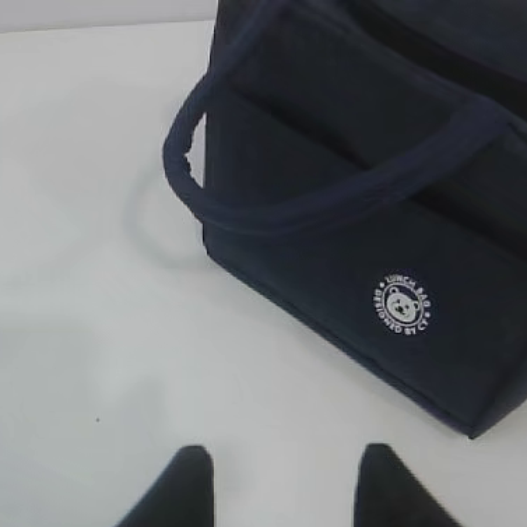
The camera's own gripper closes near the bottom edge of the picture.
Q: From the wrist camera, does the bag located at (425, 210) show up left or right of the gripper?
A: Right.
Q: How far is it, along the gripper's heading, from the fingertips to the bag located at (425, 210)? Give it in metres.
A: 0.229 metres.
